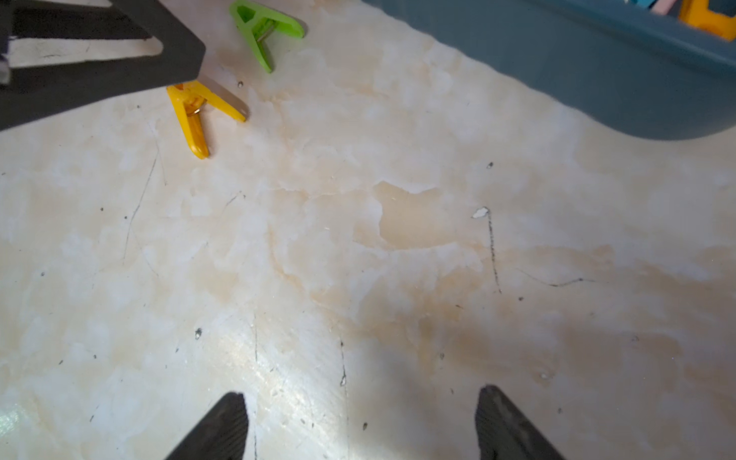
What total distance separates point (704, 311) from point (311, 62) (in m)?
0.203

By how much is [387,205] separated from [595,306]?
0.311 ft

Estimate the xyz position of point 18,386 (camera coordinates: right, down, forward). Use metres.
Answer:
(-0.189, 0.079, 0.182)

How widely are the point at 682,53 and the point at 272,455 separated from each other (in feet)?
0.638

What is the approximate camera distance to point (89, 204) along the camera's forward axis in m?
0.194

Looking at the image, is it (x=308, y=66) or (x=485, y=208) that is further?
(x=308, y=66)

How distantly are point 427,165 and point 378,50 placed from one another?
0.215 ft

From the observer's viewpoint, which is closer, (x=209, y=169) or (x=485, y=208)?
(x=485, y=208)

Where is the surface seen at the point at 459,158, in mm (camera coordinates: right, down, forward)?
(43, -32, 159)

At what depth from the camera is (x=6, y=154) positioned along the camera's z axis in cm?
21.3

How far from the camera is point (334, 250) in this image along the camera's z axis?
163 millimetres

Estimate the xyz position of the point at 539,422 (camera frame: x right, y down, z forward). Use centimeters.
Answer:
(6.8, 7.0, 13.6)

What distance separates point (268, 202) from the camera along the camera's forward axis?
173 millimetres

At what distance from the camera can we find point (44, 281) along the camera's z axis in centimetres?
19.0

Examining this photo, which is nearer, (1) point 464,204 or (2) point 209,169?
(1) point 464,204

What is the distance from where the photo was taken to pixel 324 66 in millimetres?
181

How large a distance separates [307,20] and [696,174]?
0.647ft

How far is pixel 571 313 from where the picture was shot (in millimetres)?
140

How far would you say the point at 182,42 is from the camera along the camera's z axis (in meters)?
0.130

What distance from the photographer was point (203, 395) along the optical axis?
16.2 centimetres
